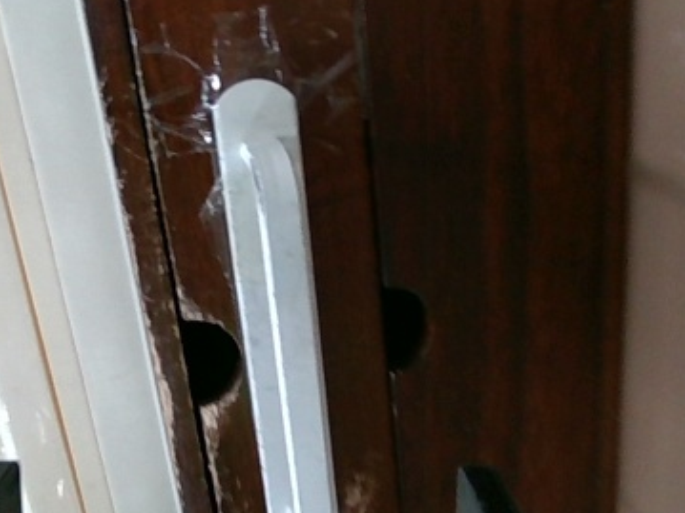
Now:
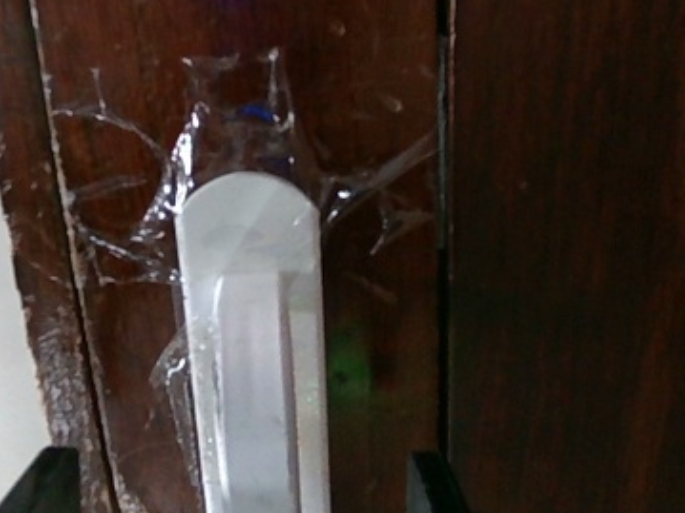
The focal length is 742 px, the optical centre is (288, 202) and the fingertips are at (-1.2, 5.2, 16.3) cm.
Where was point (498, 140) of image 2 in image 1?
[391, 51]
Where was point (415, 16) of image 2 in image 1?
out of view
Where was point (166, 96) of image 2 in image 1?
[203, 37]
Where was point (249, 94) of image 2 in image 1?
[250, 33]
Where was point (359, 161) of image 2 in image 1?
[315, 69]
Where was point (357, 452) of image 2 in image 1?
[328, 254]
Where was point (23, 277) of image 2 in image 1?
[119, 158]
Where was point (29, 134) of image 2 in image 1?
[123, 66]
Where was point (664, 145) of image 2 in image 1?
[480, 47]
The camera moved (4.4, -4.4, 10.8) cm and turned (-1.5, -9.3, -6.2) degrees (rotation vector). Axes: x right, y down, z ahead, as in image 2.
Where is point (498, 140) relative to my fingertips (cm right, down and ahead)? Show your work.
Same point in image 1: (391, 51)
Lens distortion: small
With the camera's turn undone = (391, 51) rotated by (1.5, 9.3, 6.2) degrees = (536, 44)
Shift in y = 44 - 140 = -96 px
Pixels from centre = 44 - 202 = -158 px
Depth = (focal length * move down - pixels from centre * move ahead) / shift = (742 * (-4.4) - (-158) * 10.8) / (-96) = (-3264.8 - (-1706.4)) / (-96) = -1558.4 / (-96) = 16.2 cm
Right of the camera = (x - centre x) * depth / focal length = (498 - 288) * 16.2 / 742 = 4.6 cm
Down from the camera = (y - centre y) * depth / focal length = (140 - 202) * 16.2 / 742 = -1.4 cm
From the fingertips = (right, down, depth) - fingertips = (4.6, -1.4, 16.2) - (-1.2, 5.2, 16.3) = (5.8, -6.6, -0.1) cm
Between the fingers? no
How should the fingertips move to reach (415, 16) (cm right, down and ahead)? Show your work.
Same point in image 1: out of view, so can't triangulate
Estimated depth ~ 14.6 cm
Right of the camera = (x - centre x) * depth / focal length = (415 - 288) * 14.6 / 742 = 2.5 cm
Down from the camera = (y - centre y) * depth / focal length = (16 - 202) * 14.6 / 742 = -3.7 cm
From the fingertips = (right, down, depth) - fingertips = (2.5, -3.7, 14.6) - (-1.2, 5.2, 16.3) = (3.7, -8.9, -1.7) cm
Between the fingers? no
